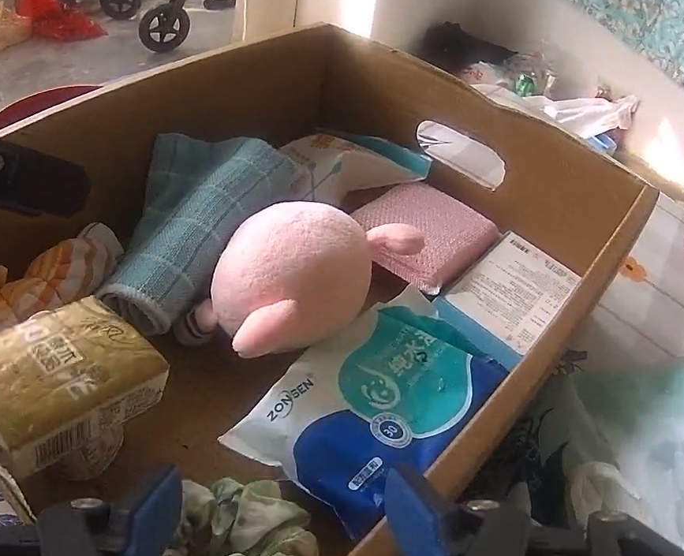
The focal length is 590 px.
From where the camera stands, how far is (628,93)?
1.733 m

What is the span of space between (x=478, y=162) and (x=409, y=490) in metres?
0.358

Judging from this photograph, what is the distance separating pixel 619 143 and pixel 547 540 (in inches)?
79.90

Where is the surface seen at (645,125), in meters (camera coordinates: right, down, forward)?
(1.017, -0.525, 1.742)

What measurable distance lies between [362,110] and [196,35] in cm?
173.2

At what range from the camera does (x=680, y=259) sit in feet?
1.872

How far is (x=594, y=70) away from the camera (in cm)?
177.7

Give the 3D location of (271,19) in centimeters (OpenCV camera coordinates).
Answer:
(-20.2, -81.7, 172.1)

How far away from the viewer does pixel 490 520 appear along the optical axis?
86mm

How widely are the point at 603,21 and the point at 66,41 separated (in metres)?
1.872

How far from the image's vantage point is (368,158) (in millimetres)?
456

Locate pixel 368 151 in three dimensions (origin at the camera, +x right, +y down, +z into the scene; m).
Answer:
(0.021, -0.100, 0.460)

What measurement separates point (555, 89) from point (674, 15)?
0.513m

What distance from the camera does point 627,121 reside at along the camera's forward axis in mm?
1585

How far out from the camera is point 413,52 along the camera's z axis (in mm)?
1812

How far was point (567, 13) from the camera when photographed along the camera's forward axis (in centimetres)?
173.4

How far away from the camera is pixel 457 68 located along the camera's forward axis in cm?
179.4
